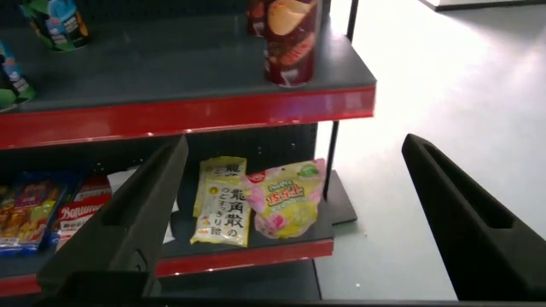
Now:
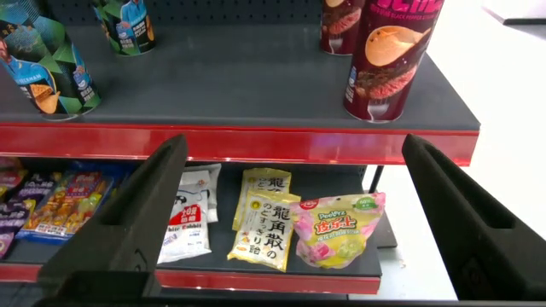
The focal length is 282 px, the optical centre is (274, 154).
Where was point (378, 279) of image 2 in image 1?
[331, 240]
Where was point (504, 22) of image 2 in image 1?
[435, 9]
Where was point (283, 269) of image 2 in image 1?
[245, 244]
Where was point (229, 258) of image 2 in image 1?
[192, 243]
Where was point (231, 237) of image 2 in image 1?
[193, 223]
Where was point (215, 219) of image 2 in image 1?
[176, 209]
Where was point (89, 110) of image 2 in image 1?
[24, 101]
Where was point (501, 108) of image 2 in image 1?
[436, 85]
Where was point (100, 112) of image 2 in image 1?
[38, 101]
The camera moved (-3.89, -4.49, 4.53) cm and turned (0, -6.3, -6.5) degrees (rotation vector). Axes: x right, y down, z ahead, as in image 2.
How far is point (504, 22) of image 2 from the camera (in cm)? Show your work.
Match in image 1: (435, 9)
Lens distortion: small
With the camera's turn undone = (435, 9) rotated by (0, 6.3, 6.5) degrees = (496, 20)
Disparity in x = 496 - 504 = -8 px, too small to triangulate
Estimated depth ≈ 239.8 cm
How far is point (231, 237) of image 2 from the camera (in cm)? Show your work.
Match in image 1: (193, 223)
Lens distortion: small
With the camera's turn undone = (193, 223) rotated by (0, 6.3, 6.5) degrees = (219, 214)
Disparity in y = 214 - 237 = -23 px
Pixels from centre = 214 - 154 = 60 px
Depth = (focal length · move down - pixels from centre · move ahead) / disparity = (282 · (-4.49) - 60 · 4.53) / (-23) = (-1266.18 - 271.8) / (-23) = -1537.98 / (-23) = 66.9 cm
